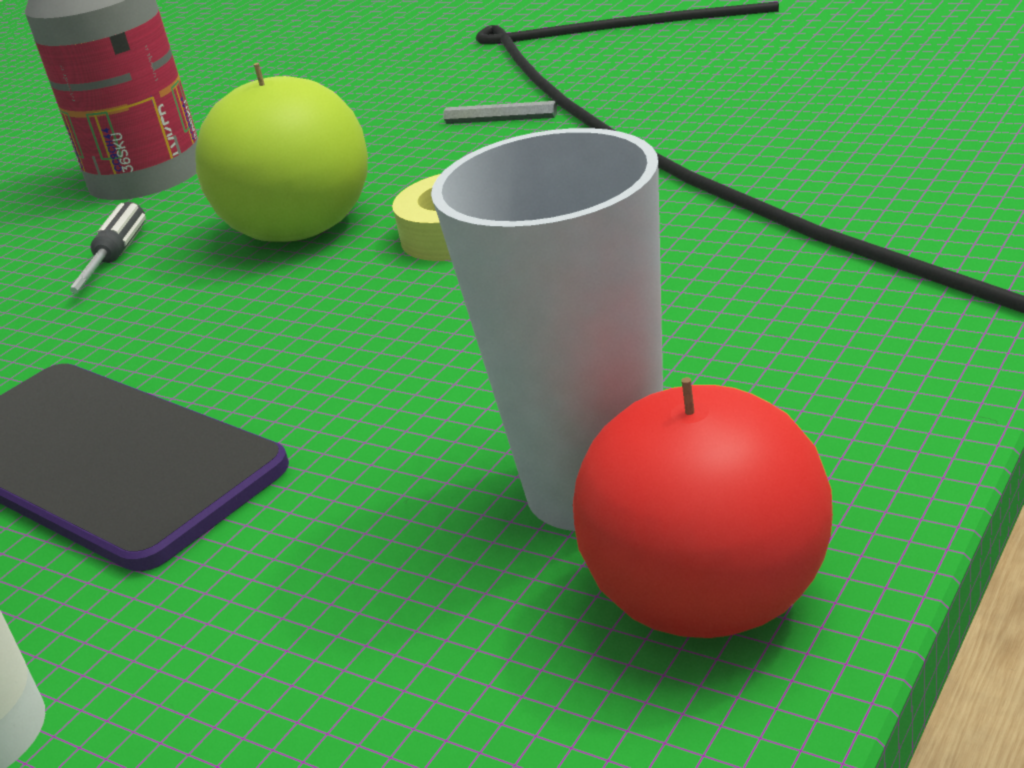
How far from the camera would you say the surface at 80,585 is, in centimeters? Just the number.

44.9

Checking: how far is the cup at 559,290 from the phone at 124,465, in centimeters? Just the number.

20.1

Which is nearer to us in this shot, the surface at 836,562 or the phone at 124,465?

surface at 836,562

